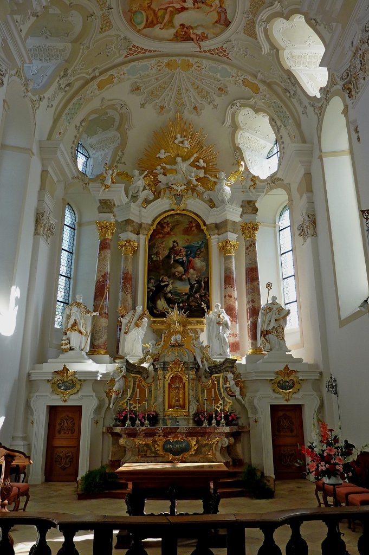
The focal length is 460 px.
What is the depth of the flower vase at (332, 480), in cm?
650.8
